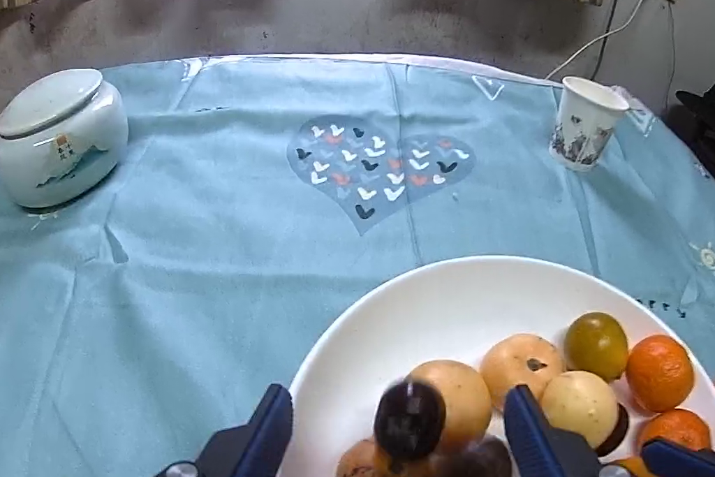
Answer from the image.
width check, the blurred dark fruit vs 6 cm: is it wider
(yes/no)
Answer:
no
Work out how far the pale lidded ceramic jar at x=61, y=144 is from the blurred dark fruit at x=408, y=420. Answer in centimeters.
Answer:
31.7 cm
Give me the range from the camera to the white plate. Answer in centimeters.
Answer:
22.4 cm
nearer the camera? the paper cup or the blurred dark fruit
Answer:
the blurred dark fruit
